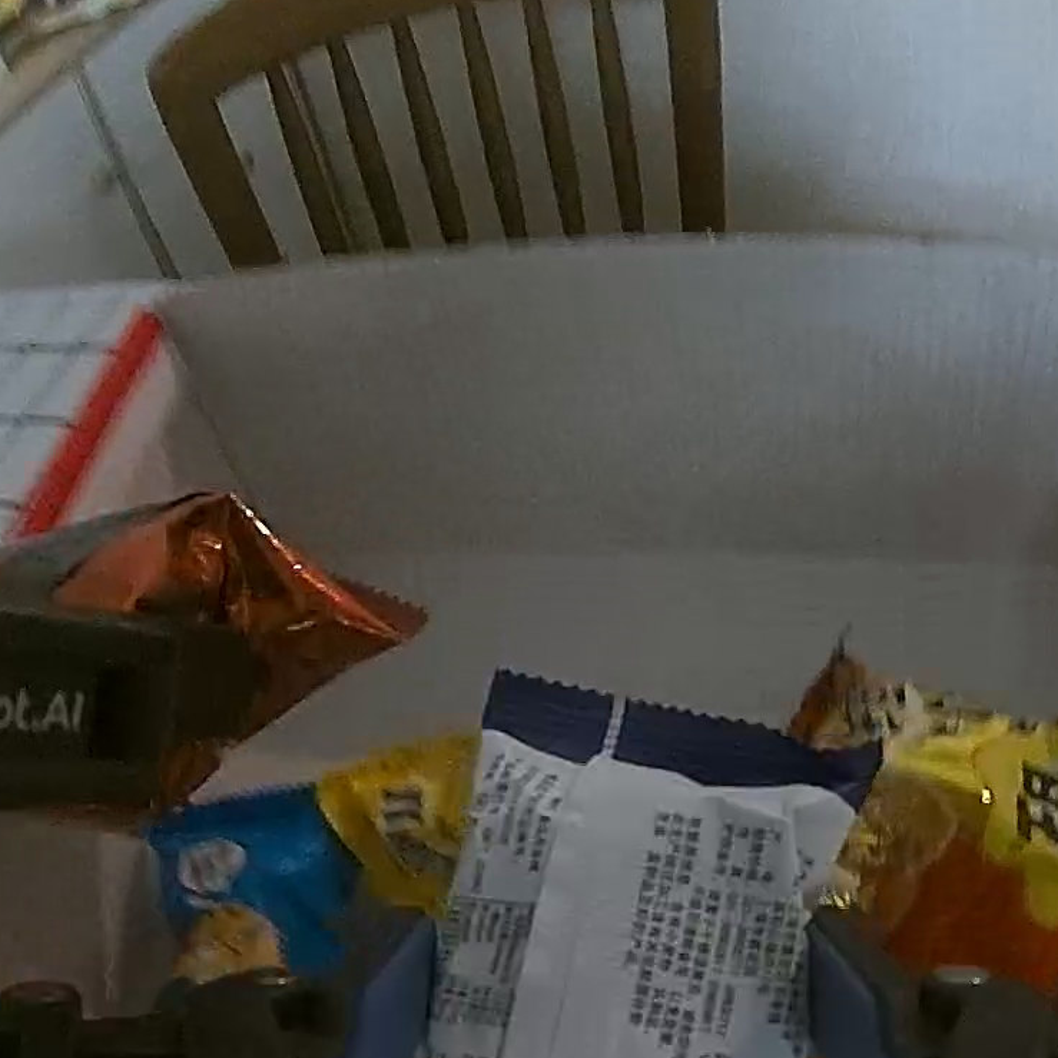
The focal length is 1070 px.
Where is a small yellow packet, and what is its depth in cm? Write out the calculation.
Location: (400, 806)
Edge pixels: (376, 894), (400, 745)
Size in the image = sqrt((400 - 376)**2 + (894 - 745)**2) = 151 px
True size ~ 3.7 cm
Depth = focal length * true size / size in the image = 1070 * 3.7 / 151 = 26.2 cm
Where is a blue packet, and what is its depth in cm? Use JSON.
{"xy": [256, 878], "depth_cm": 24.1}
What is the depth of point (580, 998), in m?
0.126
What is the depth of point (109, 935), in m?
0.254
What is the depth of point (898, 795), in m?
0.205
